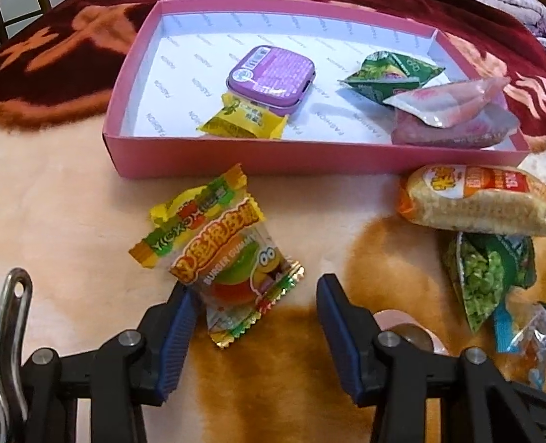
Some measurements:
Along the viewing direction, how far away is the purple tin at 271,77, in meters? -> The range from the camera to the purple tin at 271,77 is 0.171 m.
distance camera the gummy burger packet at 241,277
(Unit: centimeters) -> From the lens, the gummy burger packet at 241,277 is about 11.3 cm away.
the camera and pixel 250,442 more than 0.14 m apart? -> no
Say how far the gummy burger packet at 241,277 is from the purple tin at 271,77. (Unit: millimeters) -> The distance separating the gummy burger packet at 241,277 and the purple tin at 271,77 is roughly 124 mm.
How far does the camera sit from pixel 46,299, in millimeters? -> The estimated depth of pixel 46,299 from the camera is 112 mm.
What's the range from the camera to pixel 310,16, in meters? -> Pixel 310,16 lies at roughly 0.230 m from the camera.
